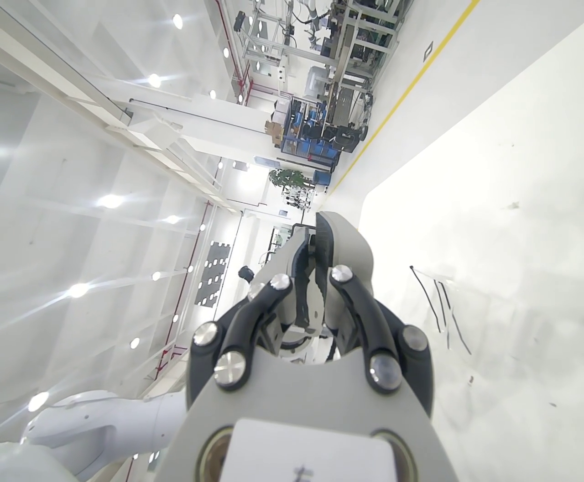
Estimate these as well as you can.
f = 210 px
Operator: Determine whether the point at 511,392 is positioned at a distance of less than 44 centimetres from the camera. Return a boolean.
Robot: true
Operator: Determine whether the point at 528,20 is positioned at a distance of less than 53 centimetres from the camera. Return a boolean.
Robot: false
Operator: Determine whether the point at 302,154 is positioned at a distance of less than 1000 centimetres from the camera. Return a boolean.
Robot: true
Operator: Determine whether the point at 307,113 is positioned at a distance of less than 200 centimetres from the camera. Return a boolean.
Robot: false
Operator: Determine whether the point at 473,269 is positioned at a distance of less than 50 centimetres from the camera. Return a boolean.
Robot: true
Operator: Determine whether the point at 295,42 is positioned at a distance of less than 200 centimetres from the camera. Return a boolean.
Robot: false
